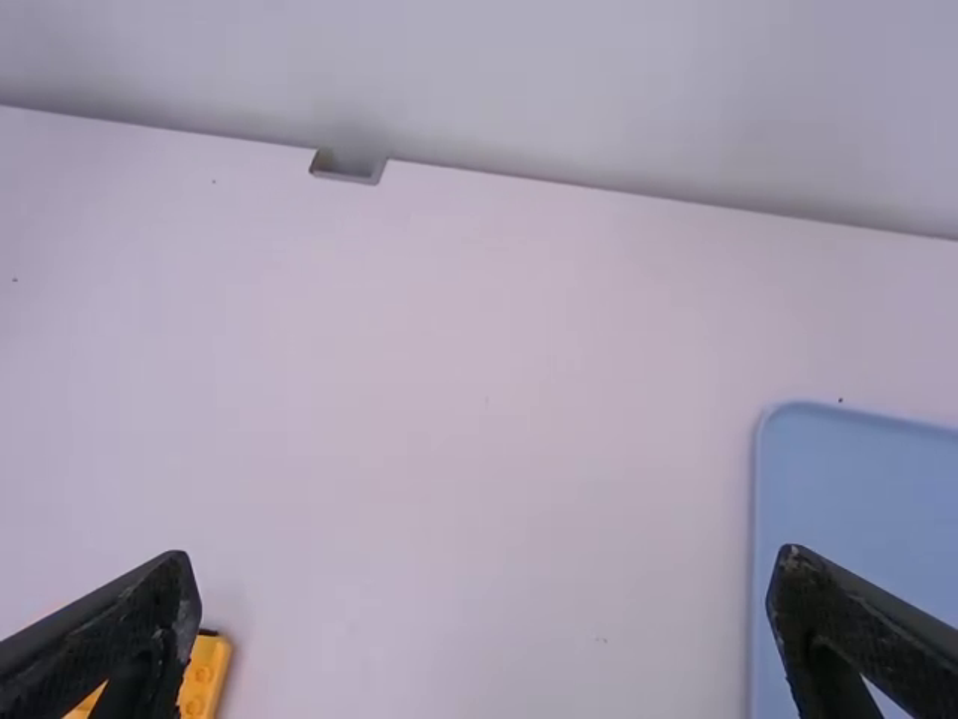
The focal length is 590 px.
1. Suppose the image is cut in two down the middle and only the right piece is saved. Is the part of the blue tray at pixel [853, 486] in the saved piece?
Yes
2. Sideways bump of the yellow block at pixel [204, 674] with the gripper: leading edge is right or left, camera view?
Left
